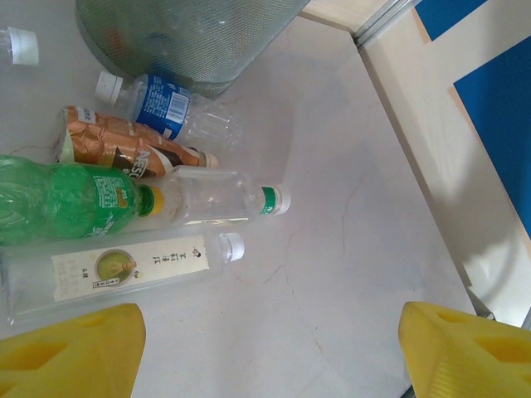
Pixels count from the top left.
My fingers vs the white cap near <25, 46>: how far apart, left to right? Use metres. left: 0.220 m
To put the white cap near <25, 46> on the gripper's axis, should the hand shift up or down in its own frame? up
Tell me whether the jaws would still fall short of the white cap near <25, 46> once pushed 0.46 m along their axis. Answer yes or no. no
